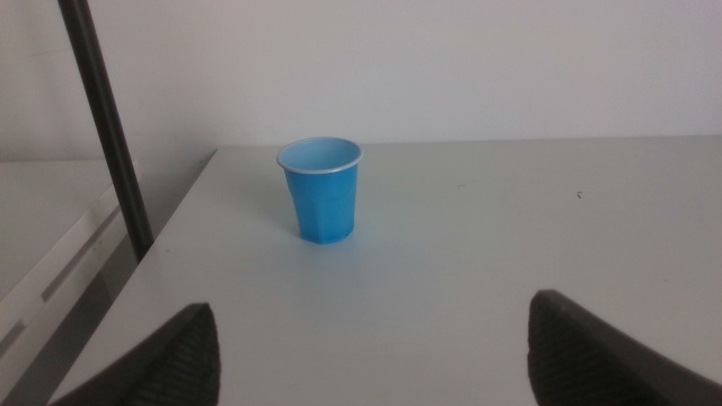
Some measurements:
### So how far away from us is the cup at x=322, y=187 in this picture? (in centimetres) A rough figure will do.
41 centimetres

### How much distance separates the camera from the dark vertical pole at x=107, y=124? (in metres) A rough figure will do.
0.41 metres

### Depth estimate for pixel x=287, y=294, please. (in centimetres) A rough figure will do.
39 centimetres

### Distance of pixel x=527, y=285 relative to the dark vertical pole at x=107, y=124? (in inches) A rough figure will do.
14 inches

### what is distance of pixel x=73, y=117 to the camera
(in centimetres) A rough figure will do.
63 centimetres

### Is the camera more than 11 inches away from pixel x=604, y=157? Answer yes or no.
yes

